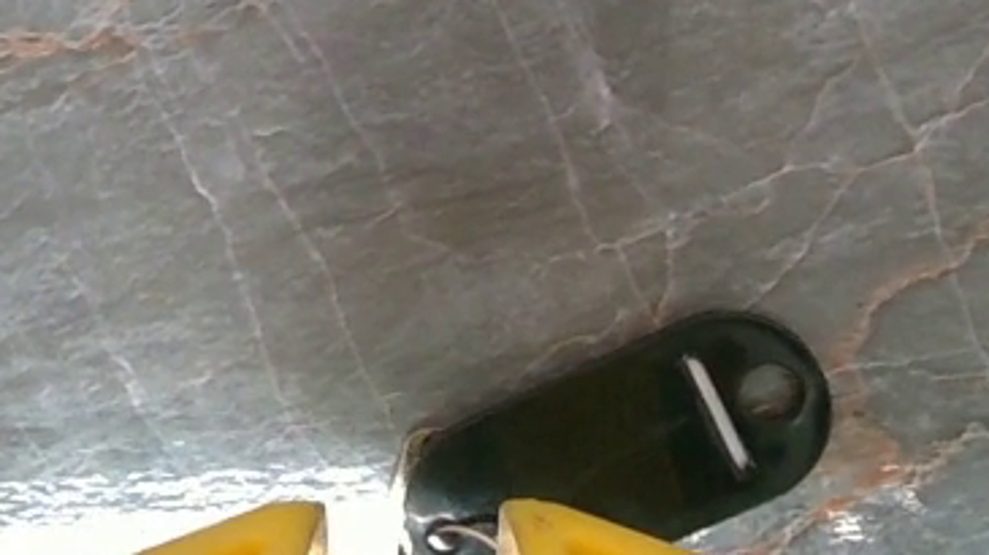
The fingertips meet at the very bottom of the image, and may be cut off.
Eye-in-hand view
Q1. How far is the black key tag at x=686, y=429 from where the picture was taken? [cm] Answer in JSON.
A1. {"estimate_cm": 11.3}

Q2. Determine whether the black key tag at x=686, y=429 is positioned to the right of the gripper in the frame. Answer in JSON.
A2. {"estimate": true}

